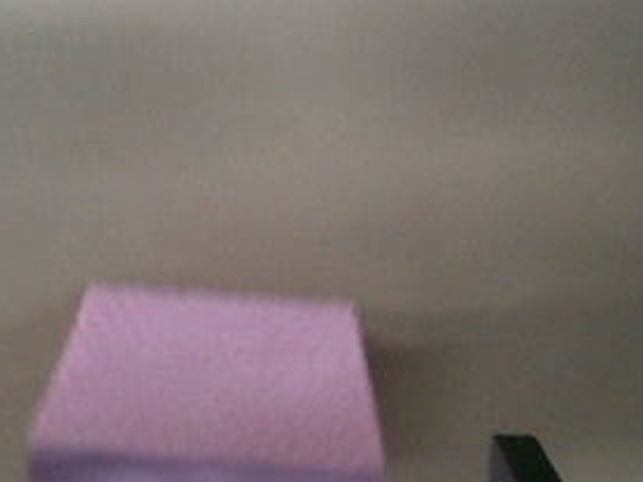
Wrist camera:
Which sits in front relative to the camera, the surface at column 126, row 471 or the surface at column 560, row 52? surface at column 126, row 471
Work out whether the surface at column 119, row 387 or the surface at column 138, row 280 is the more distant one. surface at column 138, row 280
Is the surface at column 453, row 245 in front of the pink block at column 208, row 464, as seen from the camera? Nope
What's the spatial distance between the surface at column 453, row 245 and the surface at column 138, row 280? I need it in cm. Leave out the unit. 6.9
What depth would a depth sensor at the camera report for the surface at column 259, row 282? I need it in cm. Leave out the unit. 20.1
